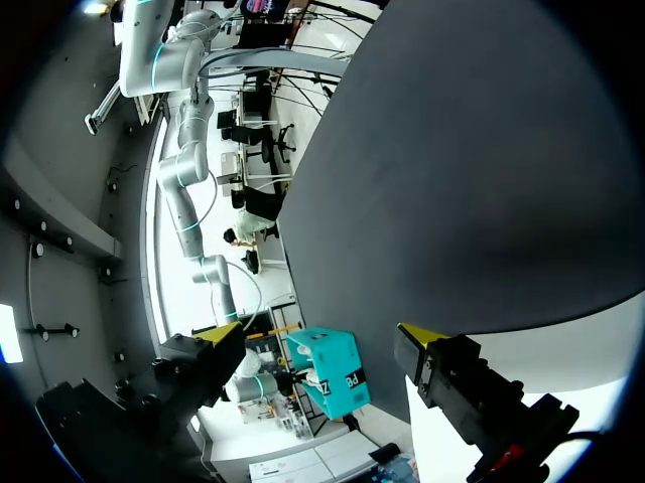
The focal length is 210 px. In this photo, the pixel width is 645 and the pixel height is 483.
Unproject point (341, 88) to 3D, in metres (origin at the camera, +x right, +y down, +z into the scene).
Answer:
(0.059, -0.448, 0.475)

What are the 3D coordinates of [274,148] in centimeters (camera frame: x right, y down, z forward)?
(-94.5, -205.4, 402.5)

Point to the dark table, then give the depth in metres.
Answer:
(485, 151), 0.208 metres

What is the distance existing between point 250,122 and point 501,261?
463.5 centimetres

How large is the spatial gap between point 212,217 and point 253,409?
3.402 metres

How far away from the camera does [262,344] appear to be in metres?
2.725

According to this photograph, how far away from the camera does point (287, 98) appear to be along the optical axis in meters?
3.071

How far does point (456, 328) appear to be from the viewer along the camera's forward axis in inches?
11.80

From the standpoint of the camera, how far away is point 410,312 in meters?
0.408

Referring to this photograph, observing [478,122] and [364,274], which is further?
[364,274]

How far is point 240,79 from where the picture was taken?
383.1cm

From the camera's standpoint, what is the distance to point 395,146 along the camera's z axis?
36.8 centimetres

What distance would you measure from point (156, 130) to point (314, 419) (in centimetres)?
651.6

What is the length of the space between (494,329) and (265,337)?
2.949 m

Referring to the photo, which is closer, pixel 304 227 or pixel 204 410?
pixel 304 227

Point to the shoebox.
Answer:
(334,370)

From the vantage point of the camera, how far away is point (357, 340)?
2.092ft

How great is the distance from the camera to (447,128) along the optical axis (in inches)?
9.98

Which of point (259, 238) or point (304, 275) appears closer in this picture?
point (304, 275)
